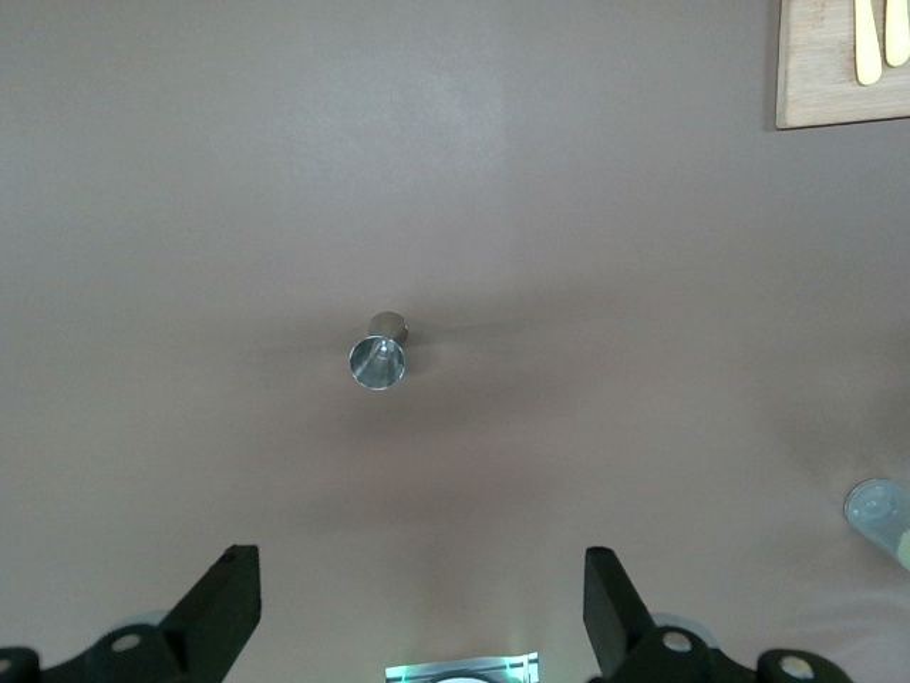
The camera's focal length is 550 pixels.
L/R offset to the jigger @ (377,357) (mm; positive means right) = -64
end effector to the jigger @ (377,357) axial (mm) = 333
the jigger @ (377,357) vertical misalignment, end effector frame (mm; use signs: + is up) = +24
